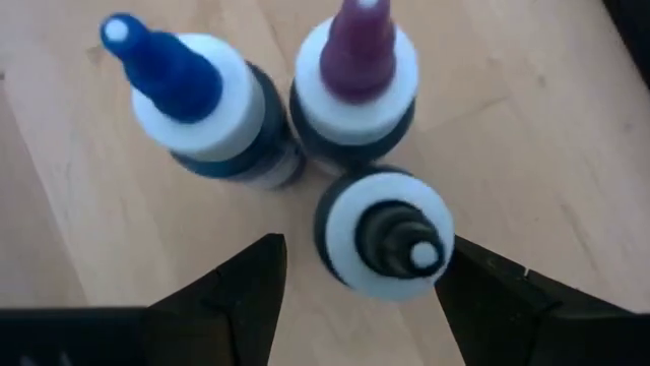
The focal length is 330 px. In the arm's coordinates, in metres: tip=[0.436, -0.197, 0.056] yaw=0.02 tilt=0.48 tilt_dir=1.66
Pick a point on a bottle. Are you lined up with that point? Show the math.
Bottle: pixel (208, 110)
Where the gripper would land: (359, 239)
Error right in the picture ≈ -0.034 m
Error up in the picture ≈ 0.029 m
Picture right, in the arm's axes = (cos(yaw), sin(yaw)) = (cos(0.02), sin(0.02)) = (1.000, 0.020)
Picture up, in the arm's axes = (-sin(yaw), cos(yaw)) = (-0.020, 1.000)
Move = error right * picture right + error up * picture up = -0.034 * (1.000, 0.020) + 0.029 * (-0.020, 1.000) = (-0.035, 0.028) m
Target = tip + move = (0.436, -0.197) + (-0.035, 0.028) = (0.401, -0.169) m
Length of the move = sqrt((-0.035)^2 + 0.028^2) = 0.045 m
Lined up (within 0.02 m)? 0.045 >= 0.02, so no
